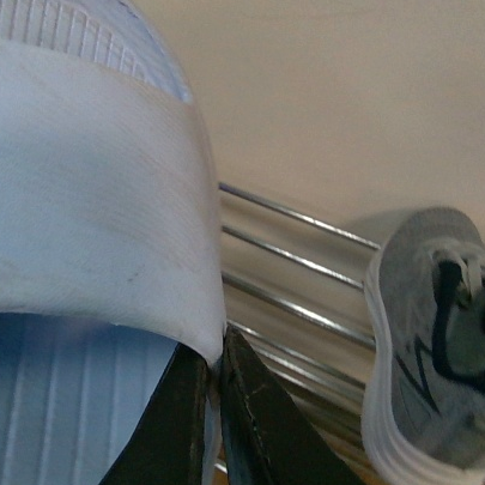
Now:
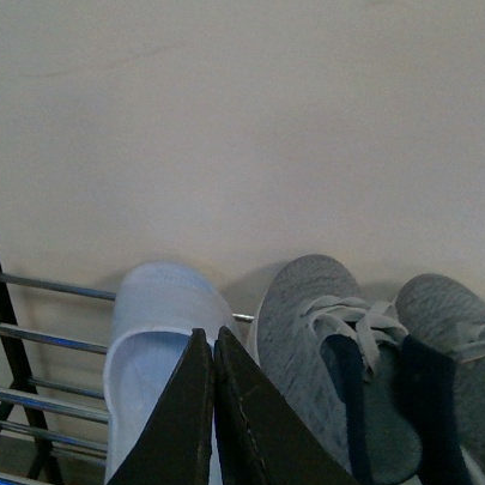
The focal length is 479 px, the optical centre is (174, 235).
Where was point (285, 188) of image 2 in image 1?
[439, 145]
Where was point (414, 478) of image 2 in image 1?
[480, 377]
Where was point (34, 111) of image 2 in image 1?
[244, 44]
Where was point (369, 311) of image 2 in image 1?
[483, 256]
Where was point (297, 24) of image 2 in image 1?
out of view
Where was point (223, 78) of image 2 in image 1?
[412, 43]
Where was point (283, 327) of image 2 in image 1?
[406, 254]
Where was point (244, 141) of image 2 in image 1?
[415, 99]
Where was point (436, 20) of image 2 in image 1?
out of view
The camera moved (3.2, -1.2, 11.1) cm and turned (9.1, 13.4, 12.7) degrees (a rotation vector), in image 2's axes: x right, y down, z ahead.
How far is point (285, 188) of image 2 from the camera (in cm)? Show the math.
In image 1: (439, 145)
Lens distortion: small
Without the rotation = (439, 145) rotated by (-9.1, -13.4, -12.7) degrees = (289, 188)
Disparity in x = 289 − 285 = 4 px, too small to triangulate
Estimated depth ≈ 36.0 cm
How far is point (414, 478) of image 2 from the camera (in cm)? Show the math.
In image 1: (480, 377)
Lens distortion: small
Without the rotation = (480, 377) rotated by (-9.1, -13.4, -12.7) degrees = (380, 386)
Disparity in y = 386 − 478 = -92 px
Pixels from centre = 386 − 235 = 151 px
Depth = (focal length × move down − pixels from centre × move ahead) ÷ disparity = (479 × (-1.2) − 151 × 11.1) ÷ (-92) = (-574.8 − 1676.1) ÷ (-92) = -2250.9 ÷ (-92) = 24.5 cm
